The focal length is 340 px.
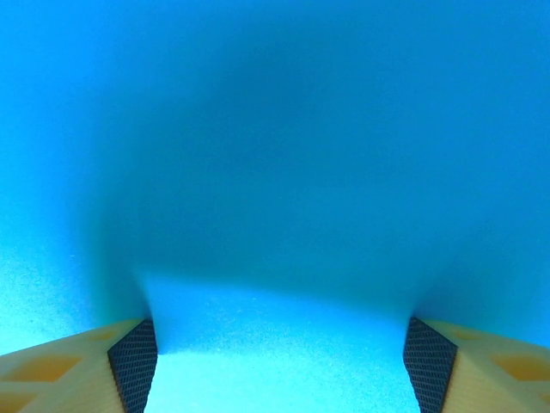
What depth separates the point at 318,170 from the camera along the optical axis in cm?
7.7

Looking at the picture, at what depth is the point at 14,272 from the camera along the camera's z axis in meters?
0.088

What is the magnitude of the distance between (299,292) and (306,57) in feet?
0.186

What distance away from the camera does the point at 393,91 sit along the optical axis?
0.070 m

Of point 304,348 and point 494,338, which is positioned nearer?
point 494,338

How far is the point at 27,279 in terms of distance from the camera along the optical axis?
89mm

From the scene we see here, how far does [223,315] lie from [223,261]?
17mm

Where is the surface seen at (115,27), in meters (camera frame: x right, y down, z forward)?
(-0.032, -0.036, 0.067)

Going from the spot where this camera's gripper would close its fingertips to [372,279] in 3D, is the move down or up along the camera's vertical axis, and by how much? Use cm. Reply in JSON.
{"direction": "up", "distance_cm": 1.7}

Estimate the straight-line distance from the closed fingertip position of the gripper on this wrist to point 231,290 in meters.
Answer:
0.019

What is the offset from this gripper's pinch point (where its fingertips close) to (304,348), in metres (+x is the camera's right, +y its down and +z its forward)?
(0.007, 0.005, 0.002)

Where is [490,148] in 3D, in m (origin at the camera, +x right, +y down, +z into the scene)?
(0.048, -0.014, 0.074)

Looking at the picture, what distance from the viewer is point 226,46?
6.8cm

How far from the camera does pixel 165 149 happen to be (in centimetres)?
7.5

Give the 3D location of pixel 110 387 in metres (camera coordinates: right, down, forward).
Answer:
(-0.035, 0.037, 0.070)

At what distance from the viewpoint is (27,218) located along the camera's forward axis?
0.082 meters

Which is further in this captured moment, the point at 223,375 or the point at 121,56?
the point at 223,375

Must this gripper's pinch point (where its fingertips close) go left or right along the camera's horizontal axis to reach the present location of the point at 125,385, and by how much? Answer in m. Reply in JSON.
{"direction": "left", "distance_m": 0.036}

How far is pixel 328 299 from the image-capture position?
0.293ft

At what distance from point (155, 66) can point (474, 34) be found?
6.5 centimetres

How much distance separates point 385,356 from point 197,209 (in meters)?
0.067

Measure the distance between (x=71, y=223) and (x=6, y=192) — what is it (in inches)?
0.64

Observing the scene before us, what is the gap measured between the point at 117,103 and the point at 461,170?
0.255 feet

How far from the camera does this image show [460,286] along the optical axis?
0.087 metres
